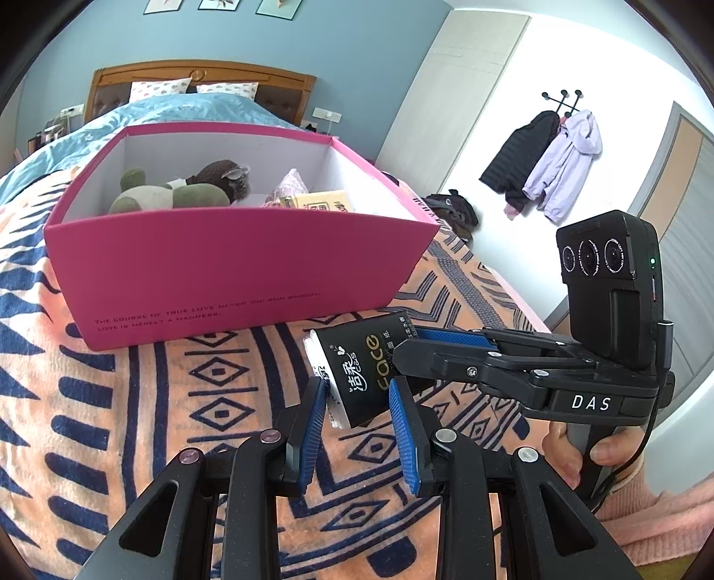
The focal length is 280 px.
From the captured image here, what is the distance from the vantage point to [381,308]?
0.952ft

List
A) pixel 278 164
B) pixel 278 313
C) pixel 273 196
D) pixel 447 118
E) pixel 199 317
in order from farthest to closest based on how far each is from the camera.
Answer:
pixel 447 118
pixel 278 164
pixel 273 196
pixel 278 313
pixel 199 317

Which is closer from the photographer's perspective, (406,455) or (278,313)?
(406,455)

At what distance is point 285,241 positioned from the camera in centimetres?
16.1

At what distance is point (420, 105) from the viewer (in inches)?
69.61

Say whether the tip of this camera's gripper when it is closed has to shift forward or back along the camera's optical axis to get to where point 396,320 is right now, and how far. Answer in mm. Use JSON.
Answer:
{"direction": "forward", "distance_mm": 20}

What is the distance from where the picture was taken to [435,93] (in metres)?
1.614

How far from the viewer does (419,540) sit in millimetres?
134

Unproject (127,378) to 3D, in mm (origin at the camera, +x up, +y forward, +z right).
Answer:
(-44, 135, -158)

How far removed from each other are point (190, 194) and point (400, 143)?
2340 millimetres

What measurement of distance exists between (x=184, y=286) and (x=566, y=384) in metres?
0.203

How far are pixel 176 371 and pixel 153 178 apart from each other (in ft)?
0.876

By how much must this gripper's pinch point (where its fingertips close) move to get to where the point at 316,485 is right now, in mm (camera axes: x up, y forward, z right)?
(-71, 15, -26)

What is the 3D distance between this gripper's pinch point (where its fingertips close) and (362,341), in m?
0.022

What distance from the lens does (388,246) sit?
8.46 inches

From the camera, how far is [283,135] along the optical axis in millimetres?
301

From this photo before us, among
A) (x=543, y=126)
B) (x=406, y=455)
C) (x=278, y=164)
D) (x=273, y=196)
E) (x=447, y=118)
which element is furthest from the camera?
(x=447, y=118)

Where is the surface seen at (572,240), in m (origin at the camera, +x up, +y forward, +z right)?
(0.049, 0.136, 0.141)

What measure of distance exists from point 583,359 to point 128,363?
287 mm

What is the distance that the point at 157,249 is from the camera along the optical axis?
11.6 centimetres

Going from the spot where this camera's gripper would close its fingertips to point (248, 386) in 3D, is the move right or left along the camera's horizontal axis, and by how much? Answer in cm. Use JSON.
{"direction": "left", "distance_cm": 7.7}

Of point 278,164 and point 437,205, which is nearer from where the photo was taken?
point 278,164

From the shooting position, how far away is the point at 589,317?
0.133 metres

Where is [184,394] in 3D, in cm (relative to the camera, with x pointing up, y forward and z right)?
(-5.3, 15.1, -11.6)

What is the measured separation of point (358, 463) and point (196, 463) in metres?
0.128

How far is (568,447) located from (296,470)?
6.88 inches
